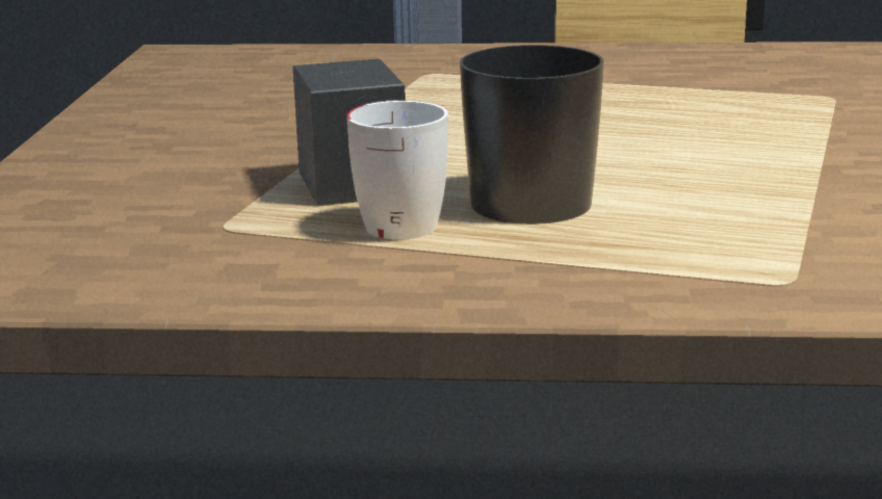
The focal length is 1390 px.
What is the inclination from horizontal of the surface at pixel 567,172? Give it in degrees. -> 86
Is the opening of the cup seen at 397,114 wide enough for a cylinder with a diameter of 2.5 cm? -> Yes
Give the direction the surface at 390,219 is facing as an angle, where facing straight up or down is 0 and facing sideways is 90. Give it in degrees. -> 78
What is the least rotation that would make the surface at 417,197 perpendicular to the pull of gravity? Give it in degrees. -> 82
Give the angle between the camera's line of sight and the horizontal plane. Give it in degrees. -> 21
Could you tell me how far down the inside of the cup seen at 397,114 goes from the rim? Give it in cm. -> 6.5
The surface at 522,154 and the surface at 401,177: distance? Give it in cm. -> 7.3
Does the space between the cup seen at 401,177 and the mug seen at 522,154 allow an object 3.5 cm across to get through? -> No
